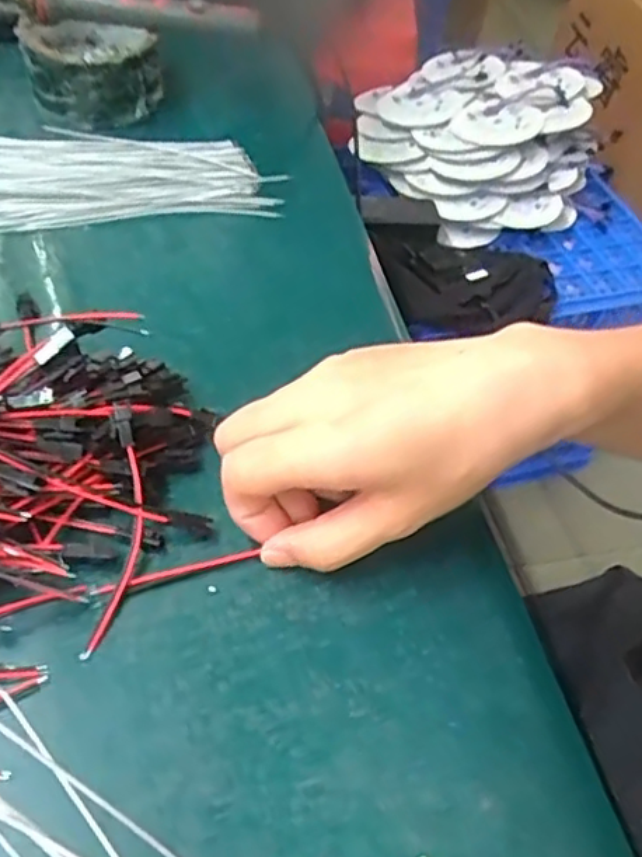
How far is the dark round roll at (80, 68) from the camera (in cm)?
50.1
